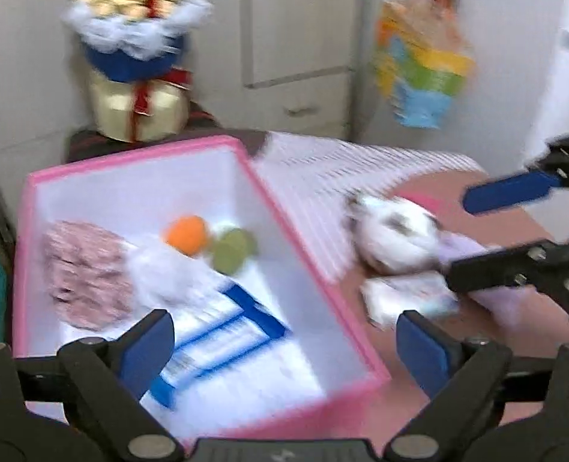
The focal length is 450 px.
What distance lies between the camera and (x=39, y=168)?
0.98 m

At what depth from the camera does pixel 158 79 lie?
811 millimetres

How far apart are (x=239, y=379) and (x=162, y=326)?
0.759 ft

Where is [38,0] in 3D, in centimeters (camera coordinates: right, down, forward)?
(-52.0, -48.2, 75.0)

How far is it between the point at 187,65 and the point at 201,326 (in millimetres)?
839

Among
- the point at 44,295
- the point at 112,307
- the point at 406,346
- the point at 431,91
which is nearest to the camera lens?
the point at 406,346

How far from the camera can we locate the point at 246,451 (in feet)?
0.19

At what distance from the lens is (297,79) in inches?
47.65

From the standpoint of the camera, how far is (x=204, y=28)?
98.7 cm

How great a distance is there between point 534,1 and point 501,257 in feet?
2.45

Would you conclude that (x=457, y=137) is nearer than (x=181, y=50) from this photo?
No

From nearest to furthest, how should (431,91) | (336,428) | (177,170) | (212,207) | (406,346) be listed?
(406,346), (336,428), (177,170), (212,207), (431,91)

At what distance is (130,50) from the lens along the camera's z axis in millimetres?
676

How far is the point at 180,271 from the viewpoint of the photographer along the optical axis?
384 millimetres

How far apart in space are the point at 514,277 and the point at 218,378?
25.2cm

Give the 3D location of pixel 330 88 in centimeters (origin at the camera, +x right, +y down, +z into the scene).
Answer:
(13.8, -42.6, 128.8)

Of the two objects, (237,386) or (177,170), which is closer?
(237,386)

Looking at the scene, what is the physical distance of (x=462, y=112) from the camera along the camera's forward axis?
0.92 m

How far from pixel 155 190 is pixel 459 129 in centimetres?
76.4

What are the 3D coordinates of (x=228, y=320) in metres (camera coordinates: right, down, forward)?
(-0.046, 0.076, 0.370)

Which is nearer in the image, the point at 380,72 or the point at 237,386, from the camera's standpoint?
the point at 237,386

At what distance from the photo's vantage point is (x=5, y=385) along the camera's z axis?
6.6 cm

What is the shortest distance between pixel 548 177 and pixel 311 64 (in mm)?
1077
